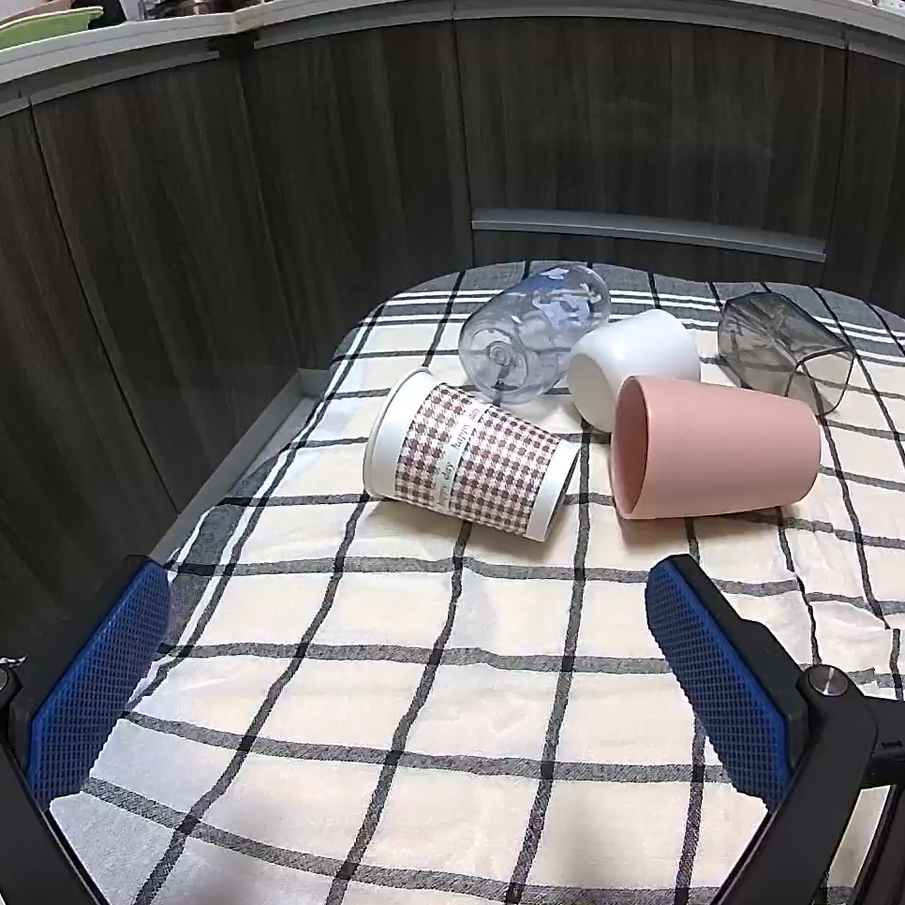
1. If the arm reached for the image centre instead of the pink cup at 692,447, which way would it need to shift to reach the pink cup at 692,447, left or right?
right
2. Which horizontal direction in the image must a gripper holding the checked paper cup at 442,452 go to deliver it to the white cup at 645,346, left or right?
right
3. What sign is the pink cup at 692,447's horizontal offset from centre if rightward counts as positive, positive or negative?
positive
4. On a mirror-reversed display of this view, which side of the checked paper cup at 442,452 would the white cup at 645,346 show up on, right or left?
left
